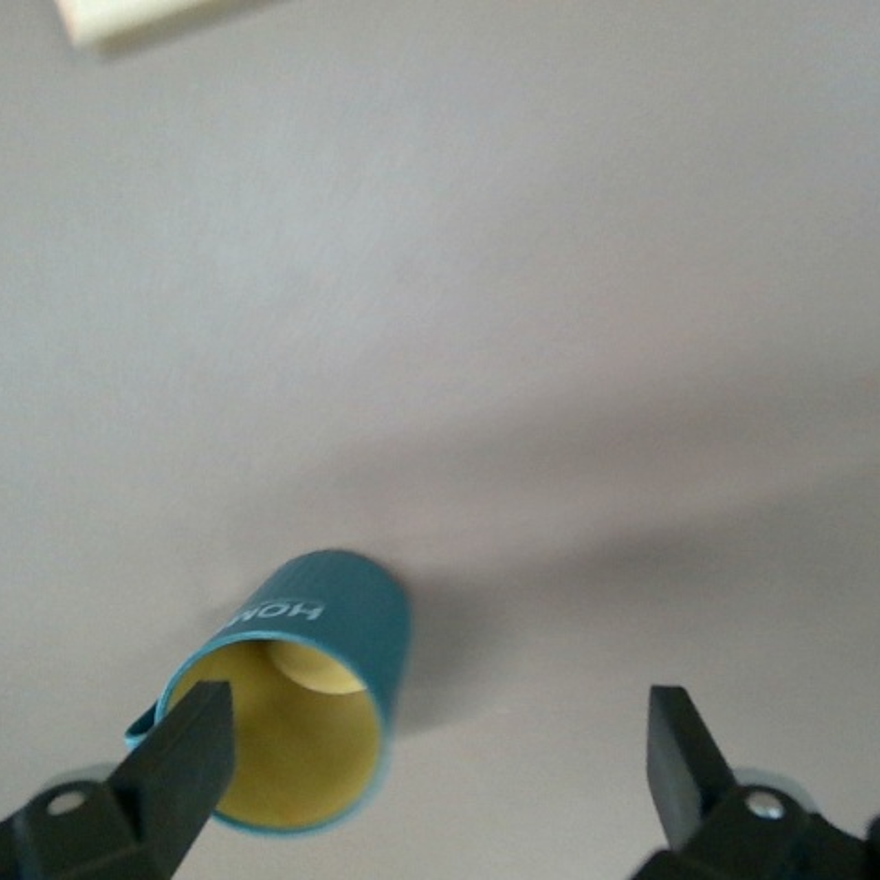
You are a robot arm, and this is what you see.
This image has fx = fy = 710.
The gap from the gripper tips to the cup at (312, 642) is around 10.6 centimetres.
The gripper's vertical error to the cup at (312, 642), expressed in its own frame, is 2.2 centimetres down.
